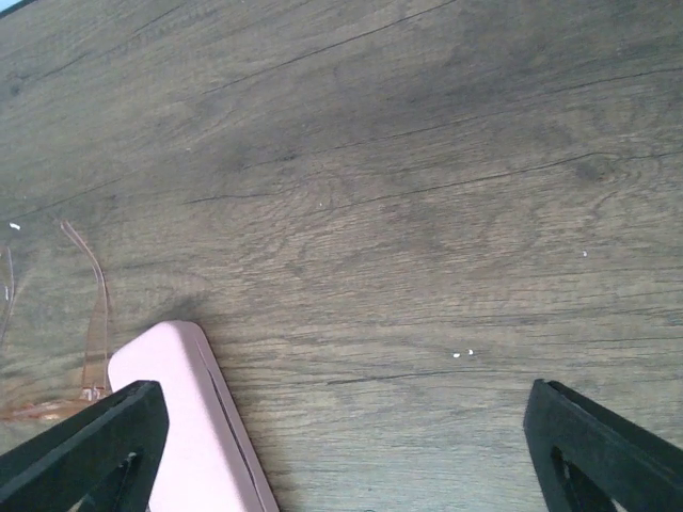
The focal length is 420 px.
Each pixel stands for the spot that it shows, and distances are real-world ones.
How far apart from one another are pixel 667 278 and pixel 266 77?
0.936 ft

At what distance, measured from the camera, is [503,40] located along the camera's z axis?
0.254 meters

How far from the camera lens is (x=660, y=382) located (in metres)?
0.205

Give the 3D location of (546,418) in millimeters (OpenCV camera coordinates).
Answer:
(42, 33, 84)

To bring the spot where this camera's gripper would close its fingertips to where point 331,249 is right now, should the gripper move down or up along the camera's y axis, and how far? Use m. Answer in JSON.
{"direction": "up", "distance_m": 0.039}

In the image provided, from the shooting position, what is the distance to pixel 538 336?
227 millimetres

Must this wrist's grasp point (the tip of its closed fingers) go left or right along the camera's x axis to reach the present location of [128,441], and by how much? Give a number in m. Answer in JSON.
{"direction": "left", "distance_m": 0.041}

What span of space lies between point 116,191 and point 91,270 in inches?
2.77

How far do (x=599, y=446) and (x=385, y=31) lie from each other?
11.18 inches

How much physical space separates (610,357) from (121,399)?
0.228 metres

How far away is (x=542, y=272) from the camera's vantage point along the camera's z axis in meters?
0.230

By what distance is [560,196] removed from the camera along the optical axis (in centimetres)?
23.2

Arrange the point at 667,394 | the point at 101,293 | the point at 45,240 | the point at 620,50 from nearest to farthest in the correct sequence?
the point at 667,394
the point at 620,50
the point at 101,293
the point at 45,240

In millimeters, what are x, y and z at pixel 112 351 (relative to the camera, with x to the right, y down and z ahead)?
(-181, 76, 330)

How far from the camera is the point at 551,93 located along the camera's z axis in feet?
0.788

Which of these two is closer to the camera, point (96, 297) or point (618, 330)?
point (618, 330)

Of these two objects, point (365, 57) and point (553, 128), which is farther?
point (365, 57)

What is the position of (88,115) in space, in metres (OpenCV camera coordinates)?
(-0.230, -0.128, 0.377)

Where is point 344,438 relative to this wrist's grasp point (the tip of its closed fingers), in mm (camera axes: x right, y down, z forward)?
(1, 79, 162)

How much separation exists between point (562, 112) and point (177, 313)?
0.290 meters

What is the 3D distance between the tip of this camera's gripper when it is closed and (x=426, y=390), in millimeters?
163

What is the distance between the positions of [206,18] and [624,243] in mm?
346

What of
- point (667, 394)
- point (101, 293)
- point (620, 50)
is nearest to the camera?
point (667, 394)

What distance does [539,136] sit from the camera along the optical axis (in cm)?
24.0

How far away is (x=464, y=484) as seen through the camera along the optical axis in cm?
23.0

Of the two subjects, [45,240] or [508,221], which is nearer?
[508,221]

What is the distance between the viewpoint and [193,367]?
27.0 cm
